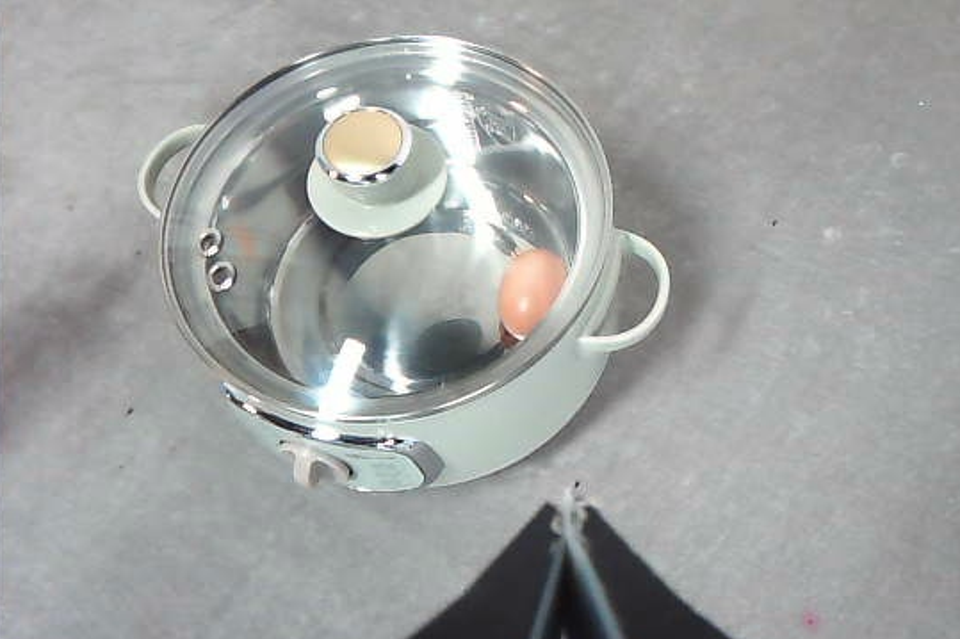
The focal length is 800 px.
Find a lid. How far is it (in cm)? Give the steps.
Position in the image: (389, 209)
Edges: (165, 251), (610, 205)
Size in pixels = √((610 - 165)² + (251 - 205)²) = 447 px
Physical size ≈ 23.4 cm
Distance = focal length × physical size / size in pixels = 800 × 23.4 / 447 = 41.9 cm
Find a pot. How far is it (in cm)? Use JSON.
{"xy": [396, 262], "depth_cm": 55.0}
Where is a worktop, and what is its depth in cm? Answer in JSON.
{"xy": [846, 299], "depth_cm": 54.6}
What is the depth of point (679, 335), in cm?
54.1
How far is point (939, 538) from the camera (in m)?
0.483
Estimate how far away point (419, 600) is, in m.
0.480
